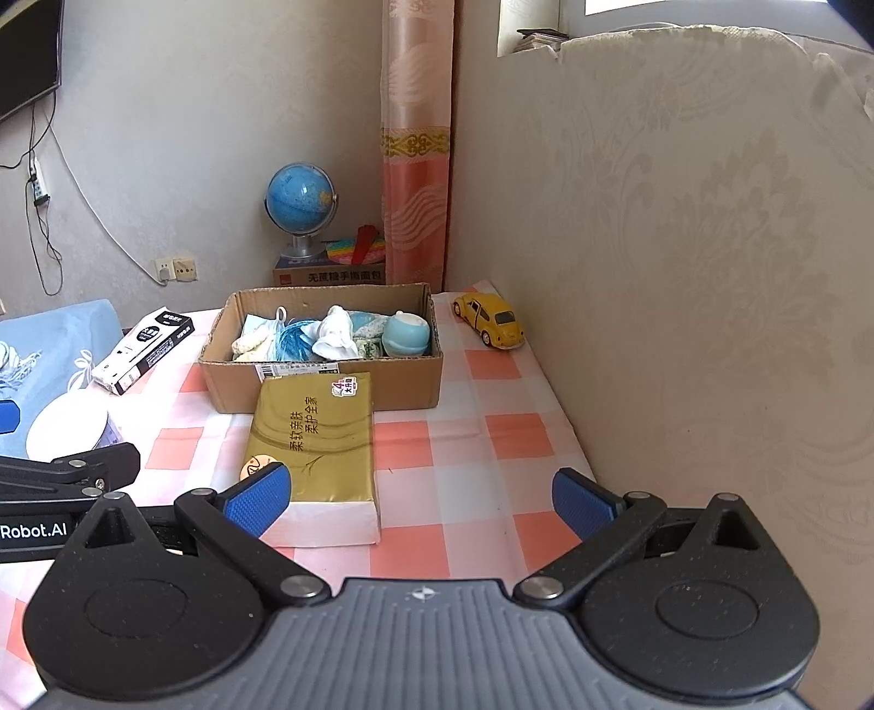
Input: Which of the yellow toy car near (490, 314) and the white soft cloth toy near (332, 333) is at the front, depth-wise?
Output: white soft cloth toy
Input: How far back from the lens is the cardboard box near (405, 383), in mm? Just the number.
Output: 368
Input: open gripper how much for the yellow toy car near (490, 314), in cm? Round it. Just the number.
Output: 5
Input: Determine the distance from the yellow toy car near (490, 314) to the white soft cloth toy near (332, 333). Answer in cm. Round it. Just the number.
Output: 20
